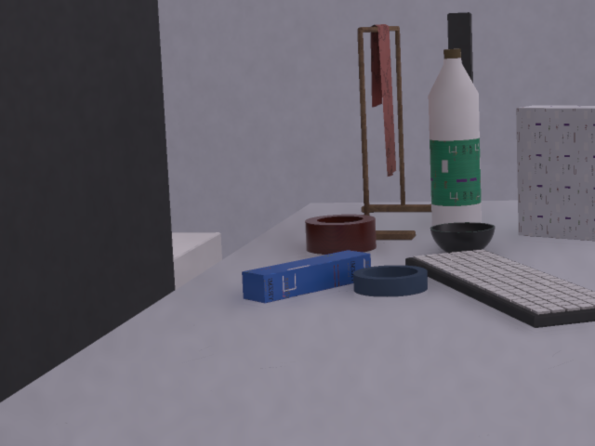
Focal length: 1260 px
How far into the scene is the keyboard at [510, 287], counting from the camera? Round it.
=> ~1.6 m
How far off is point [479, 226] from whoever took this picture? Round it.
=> ~2.0 m
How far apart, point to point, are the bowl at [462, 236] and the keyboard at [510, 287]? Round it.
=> ~0.3 m
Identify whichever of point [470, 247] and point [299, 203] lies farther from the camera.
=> point [299, 203]
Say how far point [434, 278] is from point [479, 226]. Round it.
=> ~0.3 m
